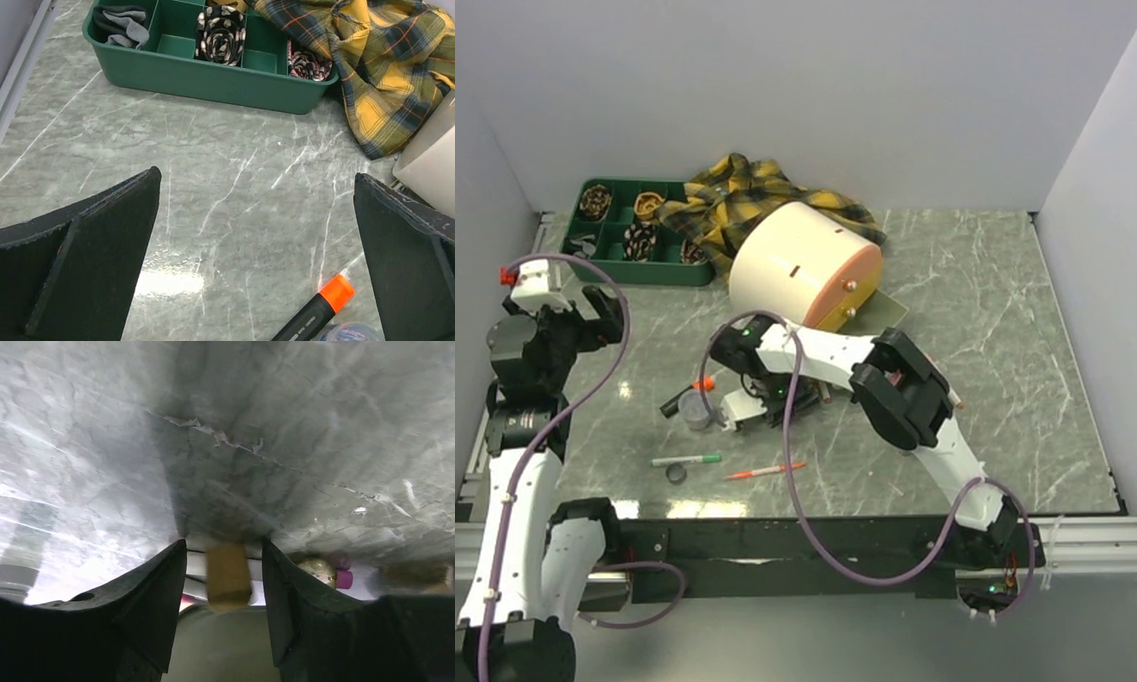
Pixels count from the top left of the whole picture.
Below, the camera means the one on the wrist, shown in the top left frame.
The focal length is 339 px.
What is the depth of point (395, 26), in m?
0.44
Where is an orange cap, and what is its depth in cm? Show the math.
Pixel: (337, 293)
Endpoints: (328, 302), (348, 282)
Span in the image = sqrt((348 - 328)**2 + (302 - 282)**2) = 28 px
True span ~ 3.0 cm
Distance from the camera = focal length * true span / span in the image = 339 * 3.0 / 28 = 36.3 cm
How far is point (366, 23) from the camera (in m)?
0.43
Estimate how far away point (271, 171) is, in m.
0.43
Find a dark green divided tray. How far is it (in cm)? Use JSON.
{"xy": [180, 72], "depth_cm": 40.5}
